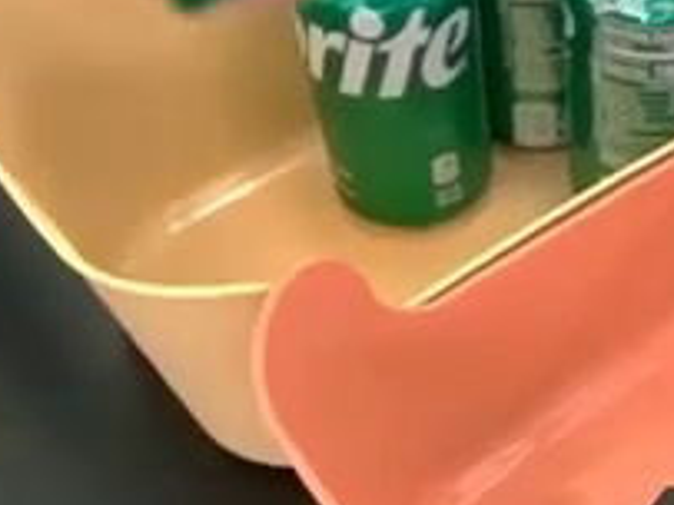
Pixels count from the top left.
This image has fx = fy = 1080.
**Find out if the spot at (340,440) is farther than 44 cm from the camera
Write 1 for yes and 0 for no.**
0

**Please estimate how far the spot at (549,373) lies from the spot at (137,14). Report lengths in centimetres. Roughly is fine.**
They're about 19 cm apart.

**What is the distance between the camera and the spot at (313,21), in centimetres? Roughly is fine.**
39 cm or so.

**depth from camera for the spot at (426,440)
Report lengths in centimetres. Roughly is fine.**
Looks like 34 cm.

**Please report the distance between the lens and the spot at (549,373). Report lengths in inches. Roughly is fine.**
It's 14 in away.

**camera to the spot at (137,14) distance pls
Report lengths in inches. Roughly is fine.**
16 in, roughly.

